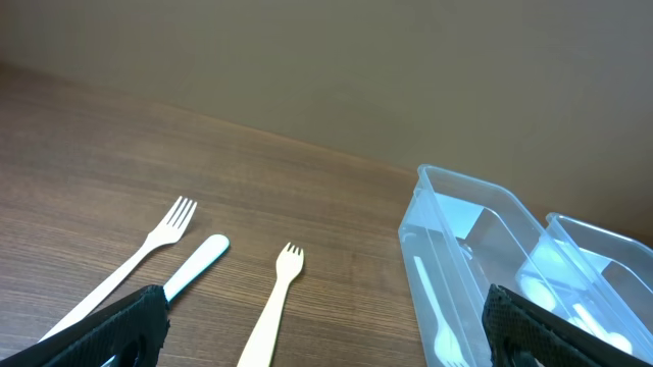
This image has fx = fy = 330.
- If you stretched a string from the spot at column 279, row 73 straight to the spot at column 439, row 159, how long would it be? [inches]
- About 13.4 in
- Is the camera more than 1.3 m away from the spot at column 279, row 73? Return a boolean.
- False
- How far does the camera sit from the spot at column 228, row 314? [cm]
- About 27.6 cm
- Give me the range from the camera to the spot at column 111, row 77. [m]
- About 0.570 m
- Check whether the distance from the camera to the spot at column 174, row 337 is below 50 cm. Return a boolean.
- True
